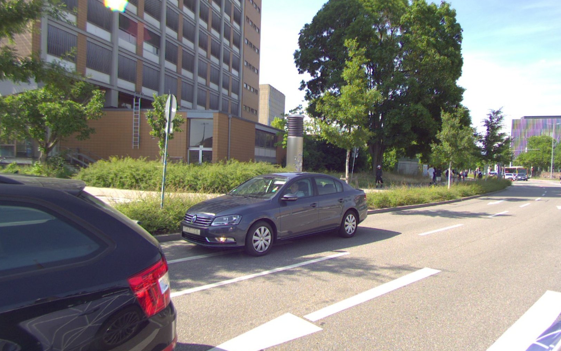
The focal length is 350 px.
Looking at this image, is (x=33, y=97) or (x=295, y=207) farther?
(x=33, y=97)

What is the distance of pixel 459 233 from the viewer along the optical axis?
345 inches

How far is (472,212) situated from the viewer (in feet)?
44.8

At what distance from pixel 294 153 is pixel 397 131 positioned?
1550 centimetres

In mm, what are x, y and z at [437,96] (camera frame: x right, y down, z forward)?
(14232, -6905, 31993)

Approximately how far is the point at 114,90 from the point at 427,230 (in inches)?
1164

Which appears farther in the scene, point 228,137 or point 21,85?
point 228,137

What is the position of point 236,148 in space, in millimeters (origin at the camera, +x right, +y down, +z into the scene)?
(-3516, -2022, 27343)

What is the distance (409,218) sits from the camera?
11.4 meters

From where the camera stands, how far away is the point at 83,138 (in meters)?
22.4

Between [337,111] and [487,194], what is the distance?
17.2m

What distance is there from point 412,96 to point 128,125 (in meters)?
23.6

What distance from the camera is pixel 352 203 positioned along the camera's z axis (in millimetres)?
7999

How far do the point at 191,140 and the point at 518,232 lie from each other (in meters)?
21.6

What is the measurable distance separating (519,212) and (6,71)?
16.5 meters

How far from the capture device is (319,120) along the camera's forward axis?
1394cm

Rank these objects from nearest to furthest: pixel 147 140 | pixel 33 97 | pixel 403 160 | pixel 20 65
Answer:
pixel 20 65 → pixel 33 97 → pixel 147 140 → pixel 403 160

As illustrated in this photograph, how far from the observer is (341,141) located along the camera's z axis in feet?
42.2

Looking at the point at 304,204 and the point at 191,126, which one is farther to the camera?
the point at 191,126

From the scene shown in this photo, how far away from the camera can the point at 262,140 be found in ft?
106

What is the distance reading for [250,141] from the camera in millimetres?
29672

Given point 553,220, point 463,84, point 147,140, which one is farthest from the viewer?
point 463,84

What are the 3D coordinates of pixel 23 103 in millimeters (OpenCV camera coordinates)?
(-16363, -4410, 21358)
